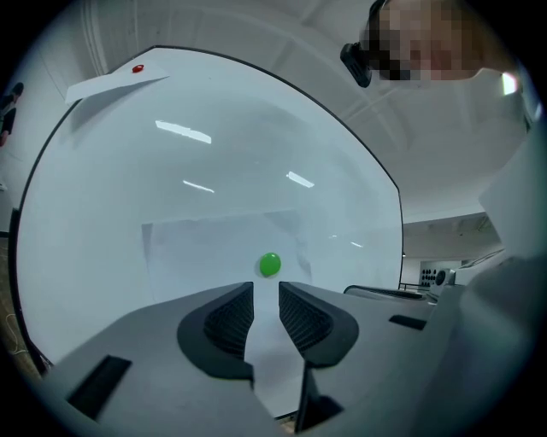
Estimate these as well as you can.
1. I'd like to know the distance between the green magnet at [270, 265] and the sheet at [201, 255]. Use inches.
3.4 inches.
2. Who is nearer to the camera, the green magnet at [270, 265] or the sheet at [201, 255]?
The sheet.
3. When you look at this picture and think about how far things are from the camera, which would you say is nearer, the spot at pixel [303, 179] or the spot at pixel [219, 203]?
The spot at pixel [219, 203].
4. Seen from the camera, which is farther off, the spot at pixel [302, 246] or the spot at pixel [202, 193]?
The spot at pixel [302, 246].
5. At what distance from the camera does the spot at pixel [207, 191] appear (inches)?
5.8 inches.
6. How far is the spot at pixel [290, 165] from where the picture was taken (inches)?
8.1 inches.
